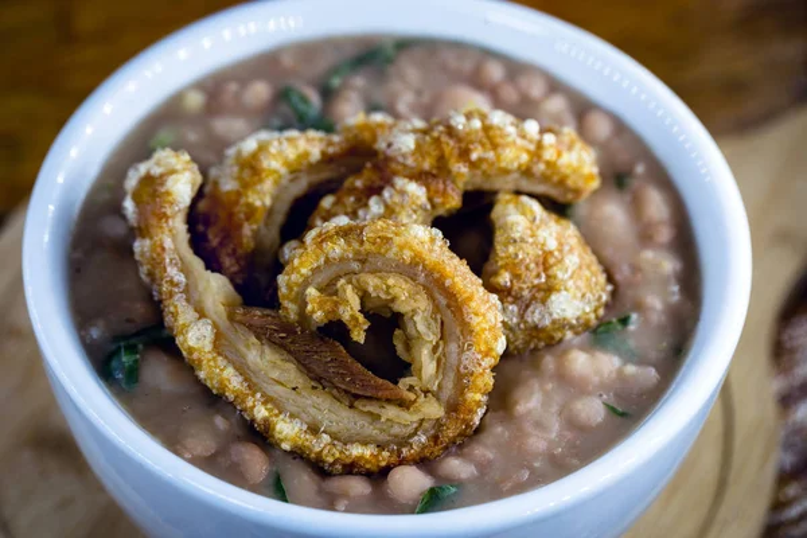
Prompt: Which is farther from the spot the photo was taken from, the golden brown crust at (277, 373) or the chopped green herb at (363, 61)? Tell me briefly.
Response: The chopped green herb, it's more distant.

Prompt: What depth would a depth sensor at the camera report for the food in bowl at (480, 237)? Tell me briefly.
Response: The depth is 34.6 centimeters.

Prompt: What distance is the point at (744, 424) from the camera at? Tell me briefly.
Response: 39.1 centimeters, roughly.

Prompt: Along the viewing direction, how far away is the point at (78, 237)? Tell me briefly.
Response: Close to 34.6 centimeters.

